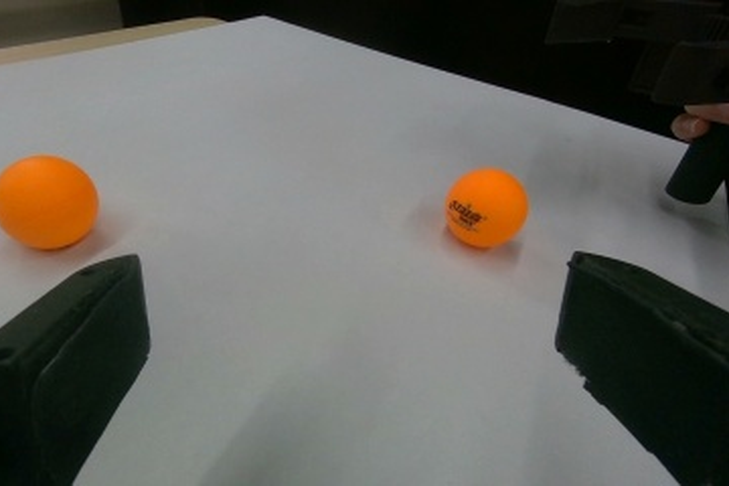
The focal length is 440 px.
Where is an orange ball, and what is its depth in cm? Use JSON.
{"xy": [43, 191], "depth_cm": 17.5}
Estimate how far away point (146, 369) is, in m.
0.155
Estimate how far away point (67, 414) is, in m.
0.062
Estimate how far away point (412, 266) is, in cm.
21.7
